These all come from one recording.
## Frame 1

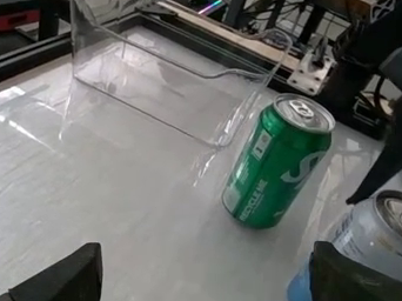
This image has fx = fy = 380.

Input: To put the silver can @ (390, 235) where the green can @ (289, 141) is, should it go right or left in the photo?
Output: left
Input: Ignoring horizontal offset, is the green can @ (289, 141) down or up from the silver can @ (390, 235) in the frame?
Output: up
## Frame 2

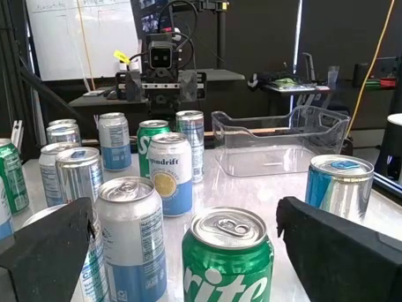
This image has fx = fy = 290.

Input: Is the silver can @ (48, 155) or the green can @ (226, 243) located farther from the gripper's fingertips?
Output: silver can
